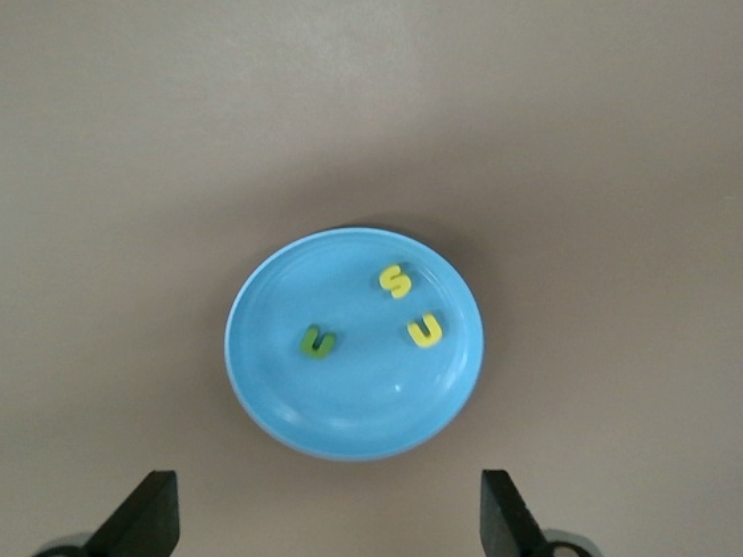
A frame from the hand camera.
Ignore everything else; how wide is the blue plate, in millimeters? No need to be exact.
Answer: About 197 mm
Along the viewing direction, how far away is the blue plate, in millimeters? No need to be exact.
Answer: About 423 mm
